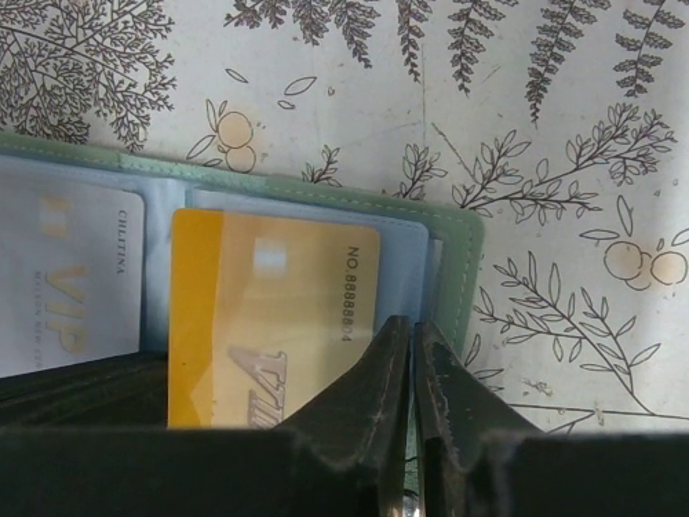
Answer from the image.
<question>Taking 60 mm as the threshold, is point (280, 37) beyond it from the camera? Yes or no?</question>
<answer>yes</answer>
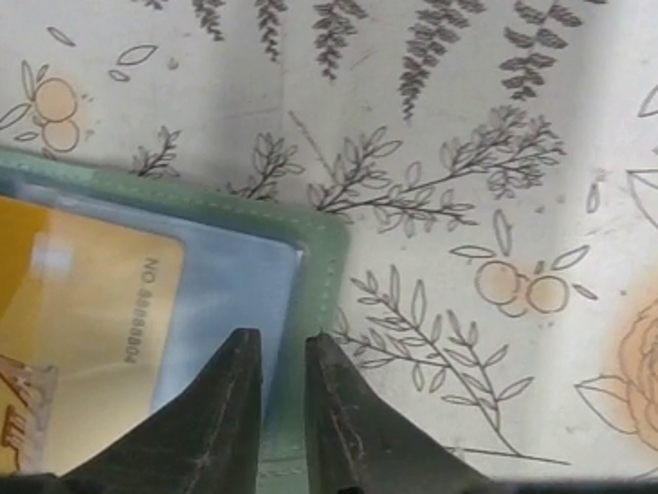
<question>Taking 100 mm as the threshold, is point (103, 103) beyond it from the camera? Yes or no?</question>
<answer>yes</answer>
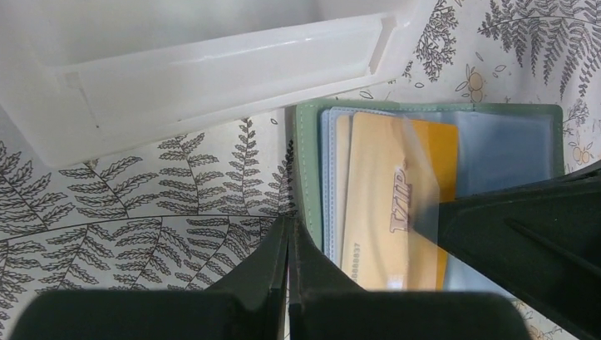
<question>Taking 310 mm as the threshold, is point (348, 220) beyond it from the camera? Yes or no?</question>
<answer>no</answer>
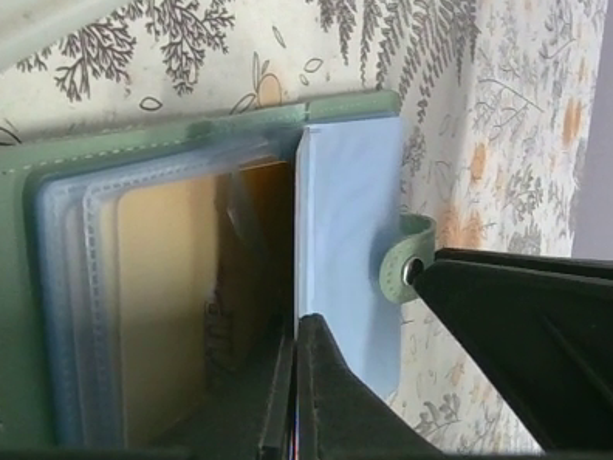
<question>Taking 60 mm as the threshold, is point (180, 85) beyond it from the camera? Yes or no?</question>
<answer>yes</answer>
